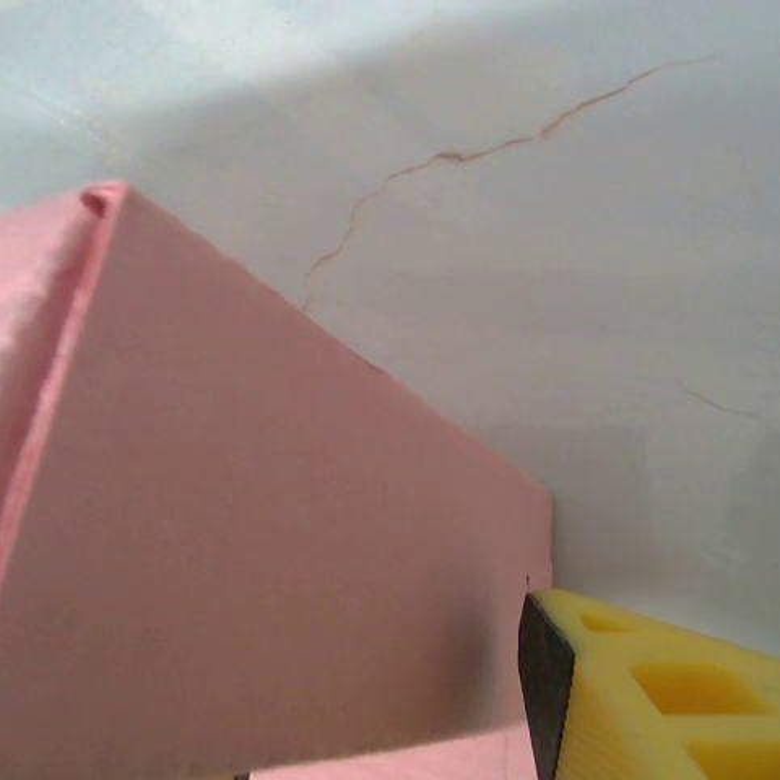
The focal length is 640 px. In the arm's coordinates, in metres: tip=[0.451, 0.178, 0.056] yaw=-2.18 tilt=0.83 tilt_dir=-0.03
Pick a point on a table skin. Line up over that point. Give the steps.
Table skin: at (437, 158)
Going straight down, the gripper lands at: (394, 618)
Offset right in the image: about -0.012 m, after correcting for the viewing angle (in raw pixels, the point is right of the landing spot)
Offset up in the image: about 0.099 m
Image right, in the arm's axes = (cos(yaw), sin(yaw)) = (cos(-2.18), sin(-2.18)) = (-0.572, -0.820)
Image up, in the arm's axes = (-sin(yaw), cos(yaw)) = (0.820, -0.572)
Move = offset right * image right + offset up * image up = -0.012 * (-0.572, -0.820) + 0.099 * (0.820, -0.572) = (0.088, -0.047) m
New position = tip + move = (0.451, 0.178) + (0.088, -0.047) = (0.539, 0.131) m
Distance to move = sqrt(0.088^2 + (-0.047)^2) = 0.100 m
Lined up before the move (within 0.02 m)? 0.100 >= 0.02, so no
